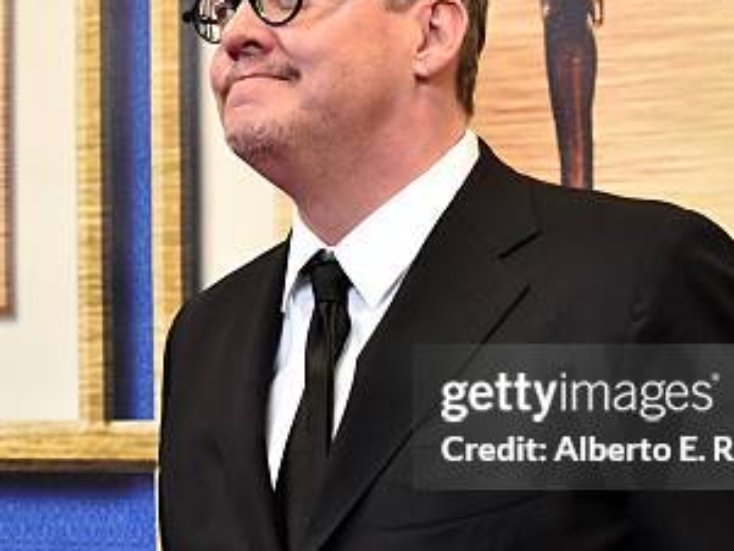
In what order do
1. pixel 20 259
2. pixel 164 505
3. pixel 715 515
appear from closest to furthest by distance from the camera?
pixel 715 515, pixel 164 505, pixel 20 259

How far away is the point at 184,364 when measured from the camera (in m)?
2.02

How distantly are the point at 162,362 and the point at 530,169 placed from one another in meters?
0.49

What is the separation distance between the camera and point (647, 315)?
5.53ft

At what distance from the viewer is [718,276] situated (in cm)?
171

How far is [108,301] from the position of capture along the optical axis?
228 cm

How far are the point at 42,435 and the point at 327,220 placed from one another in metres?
0.57

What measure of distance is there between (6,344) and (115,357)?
145mm

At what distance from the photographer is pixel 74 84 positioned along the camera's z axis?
7.53 ft

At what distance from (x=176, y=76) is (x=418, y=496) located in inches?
28.5

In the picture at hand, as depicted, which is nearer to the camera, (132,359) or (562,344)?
(562,344)

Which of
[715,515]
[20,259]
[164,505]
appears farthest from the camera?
[20,259]

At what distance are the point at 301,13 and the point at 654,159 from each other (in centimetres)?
43

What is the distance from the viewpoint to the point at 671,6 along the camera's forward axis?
2017 millimetres

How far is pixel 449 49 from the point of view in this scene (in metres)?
1.88

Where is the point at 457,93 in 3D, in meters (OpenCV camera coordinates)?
(0.09, -0.18, 1.91)

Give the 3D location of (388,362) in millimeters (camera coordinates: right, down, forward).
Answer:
(20, 78, 1767)

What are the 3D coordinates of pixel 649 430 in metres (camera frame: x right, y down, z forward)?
(0.25, 0.14, 1.72)

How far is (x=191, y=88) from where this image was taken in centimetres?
225

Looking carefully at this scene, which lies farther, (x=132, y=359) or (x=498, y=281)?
(x=132, y=359)

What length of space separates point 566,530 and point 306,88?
0.48 meters

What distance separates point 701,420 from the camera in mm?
1726

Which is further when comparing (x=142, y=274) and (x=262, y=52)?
(x=142, y=274)
